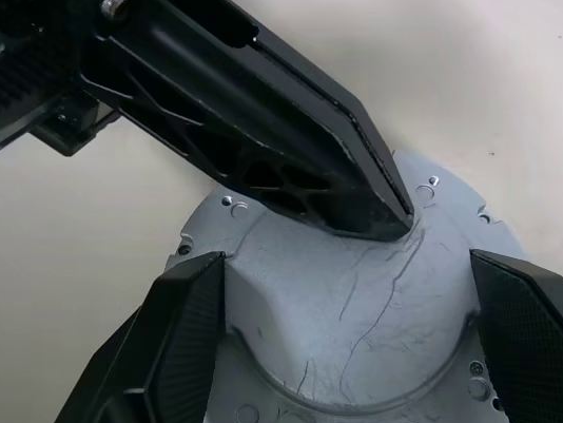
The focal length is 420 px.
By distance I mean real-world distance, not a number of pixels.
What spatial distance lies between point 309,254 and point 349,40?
0.11 meters

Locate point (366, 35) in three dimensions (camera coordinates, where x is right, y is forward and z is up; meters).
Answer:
(0.035, 0.171, 0.073)

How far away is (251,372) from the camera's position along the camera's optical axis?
0.09 meters

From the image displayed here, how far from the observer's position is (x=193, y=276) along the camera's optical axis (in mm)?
79

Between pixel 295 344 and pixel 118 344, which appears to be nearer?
pixel 118 344

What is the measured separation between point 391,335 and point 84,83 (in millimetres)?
81

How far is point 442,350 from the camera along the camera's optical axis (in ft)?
0.29

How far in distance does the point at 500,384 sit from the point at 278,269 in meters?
0.05

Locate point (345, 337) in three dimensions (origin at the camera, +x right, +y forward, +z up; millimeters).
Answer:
(14, 89, -27)

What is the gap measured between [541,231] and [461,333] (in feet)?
0.23

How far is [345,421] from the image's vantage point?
0.273ft

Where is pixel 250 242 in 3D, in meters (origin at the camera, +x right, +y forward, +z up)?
(-0.007, 0.098, -0.007)

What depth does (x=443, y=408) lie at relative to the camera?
3.29 inches

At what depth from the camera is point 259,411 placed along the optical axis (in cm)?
8.5

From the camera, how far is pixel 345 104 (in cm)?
8.5

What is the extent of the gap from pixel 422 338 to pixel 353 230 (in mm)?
27

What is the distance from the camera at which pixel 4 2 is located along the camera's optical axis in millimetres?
77

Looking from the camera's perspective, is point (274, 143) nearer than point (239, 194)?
Yes

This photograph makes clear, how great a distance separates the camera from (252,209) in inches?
4.03

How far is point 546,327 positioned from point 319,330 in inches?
1.69
